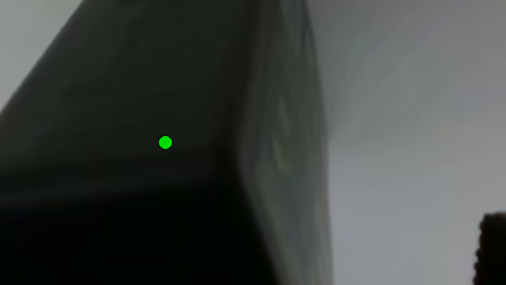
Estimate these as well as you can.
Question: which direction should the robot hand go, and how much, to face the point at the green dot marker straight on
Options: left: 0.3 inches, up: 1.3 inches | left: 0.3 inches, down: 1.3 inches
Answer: left: 0.3 inches, up: 1.3 inches

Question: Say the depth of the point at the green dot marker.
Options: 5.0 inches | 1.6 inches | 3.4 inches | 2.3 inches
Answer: 3.4 inches

